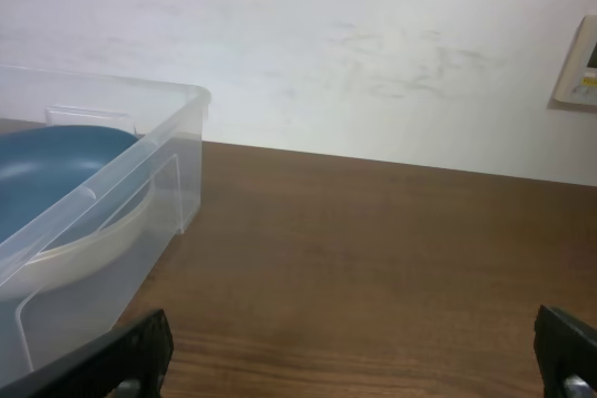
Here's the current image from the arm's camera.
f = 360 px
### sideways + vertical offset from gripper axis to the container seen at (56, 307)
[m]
left by 0.164 m; down by 0.071 m

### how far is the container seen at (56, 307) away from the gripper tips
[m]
0.198 m

